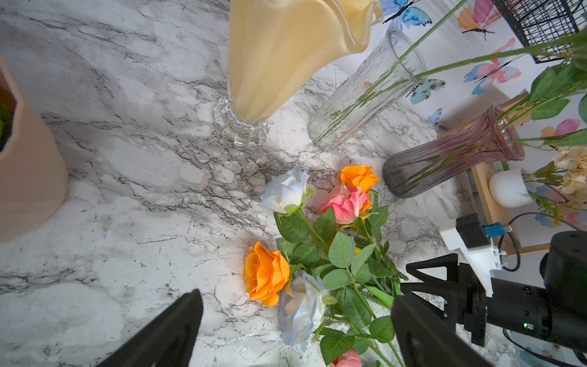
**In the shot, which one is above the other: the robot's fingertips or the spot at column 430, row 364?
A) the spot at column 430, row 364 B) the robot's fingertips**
B

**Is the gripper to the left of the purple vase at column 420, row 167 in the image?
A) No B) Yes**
B

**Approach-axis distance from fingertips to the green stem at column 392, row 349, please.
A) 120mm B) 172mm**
A

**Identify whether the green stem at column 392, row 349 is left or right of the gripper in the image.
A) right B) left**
A

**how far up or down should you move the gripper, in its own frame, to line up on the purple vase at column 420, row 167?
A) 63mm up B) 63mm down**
B

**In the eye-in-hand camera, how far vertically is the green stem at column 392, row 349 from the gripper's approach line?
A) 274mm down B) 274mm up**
A

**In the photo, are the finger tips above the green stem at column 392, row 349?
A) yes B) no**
A

